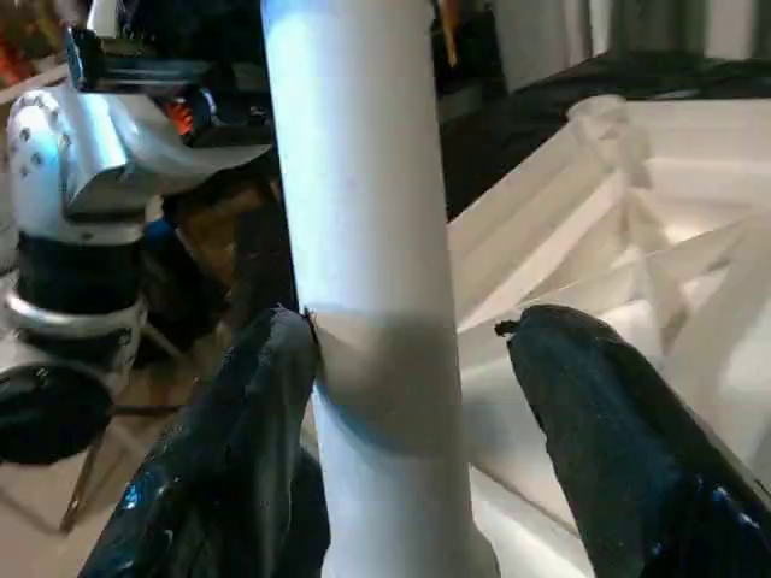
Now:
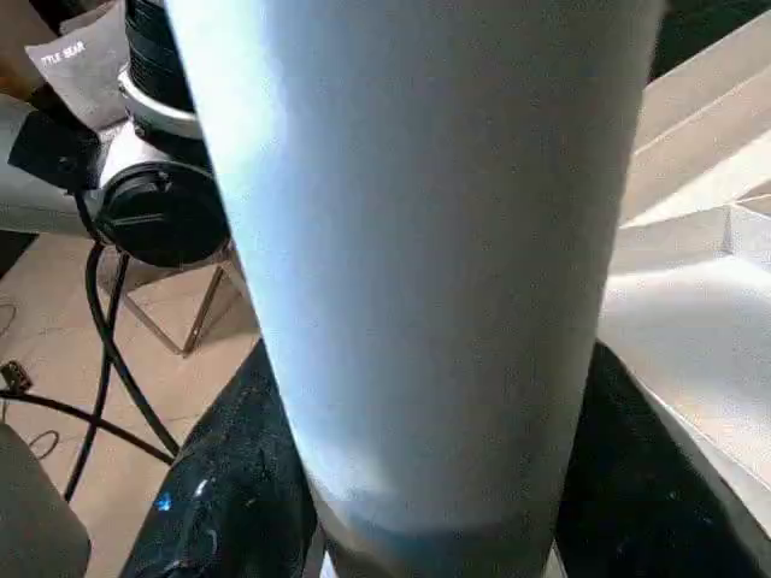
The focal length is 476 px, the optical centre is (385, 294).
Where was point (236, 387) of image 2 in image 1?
on the gripper
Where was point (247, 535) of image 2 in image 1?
on the gripper
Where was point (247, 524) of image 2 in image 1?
on the gripper
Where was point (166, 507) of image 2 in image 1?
on the gripper
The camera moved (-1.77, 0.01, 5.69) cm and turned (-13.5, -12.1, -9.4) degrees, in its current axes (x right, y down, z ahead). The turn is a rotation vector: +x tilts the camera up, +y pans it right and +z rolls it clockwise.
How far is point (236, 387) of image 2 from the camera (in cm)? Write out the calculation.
Same point in image 1: it moves with the camera, so can't triangulate
Depth ≈ 7.4 cm
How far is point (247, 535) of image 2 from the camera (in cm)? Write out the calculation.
Same point in image 1: it moves with the camera, so can't triangulate
Depth ≈ 6.1 cm
